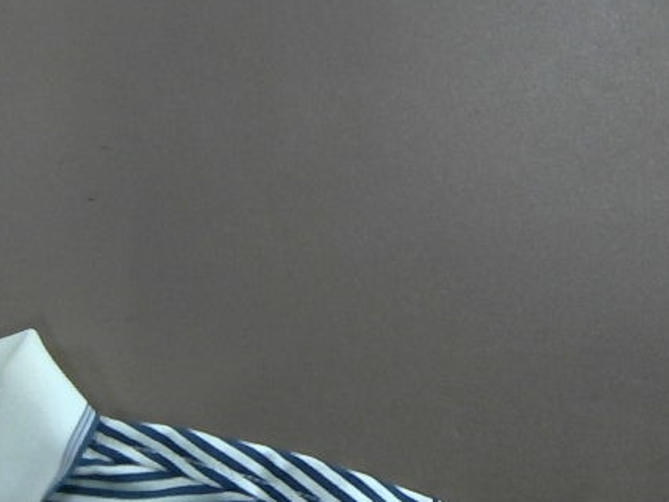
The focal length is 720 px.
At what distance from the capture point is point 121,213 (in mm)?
284

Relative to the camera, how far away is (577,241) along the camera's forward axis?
0.800ft

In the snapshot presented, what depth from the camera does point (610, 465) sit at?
0.23 meters

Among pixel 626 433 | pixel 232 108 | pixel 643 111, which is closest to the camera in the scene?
pixel 626 433

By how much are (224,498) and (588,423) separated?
4.78 inches

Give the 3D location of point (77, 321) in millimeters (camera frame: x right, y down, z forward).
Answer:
(-95, 26, 279)

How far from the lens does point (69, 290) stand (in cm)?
28.2

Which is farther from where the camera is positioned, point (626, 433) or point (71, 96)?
point (71, 96)

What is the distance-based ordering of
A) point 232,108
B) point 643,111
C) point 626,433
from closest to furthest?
point 626,433 → point 643,111 → point 232,108

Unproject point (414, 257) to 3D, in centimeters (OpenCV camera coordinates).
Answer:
(2.9, 0.2, 25.6)

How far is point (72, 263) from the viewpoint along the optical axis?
0.28 meters

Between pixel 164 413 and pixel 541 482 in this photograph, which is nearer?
pixel 541 482

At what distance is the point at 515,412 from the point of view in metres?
0.24

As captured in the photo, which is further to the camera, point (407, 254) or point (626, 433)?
point (407, 254)

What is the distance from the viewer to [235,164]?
27.9 centimetres

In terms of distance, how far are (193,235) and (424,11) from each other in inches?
4.87

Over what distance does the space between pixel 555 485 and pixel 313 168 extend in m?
0.14

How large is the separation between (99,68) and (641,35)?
0.21m

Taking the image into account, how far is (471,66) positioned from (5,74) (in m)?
0.19

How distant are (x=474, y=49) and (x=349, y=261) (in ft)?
0.31

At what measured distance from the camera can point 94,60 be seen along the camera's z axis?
302 mm

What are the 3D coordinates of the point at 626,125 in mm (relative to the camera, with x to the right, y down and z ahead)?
(104, -44, 249)

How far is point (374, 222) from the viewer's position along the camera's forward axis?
0.26 meters
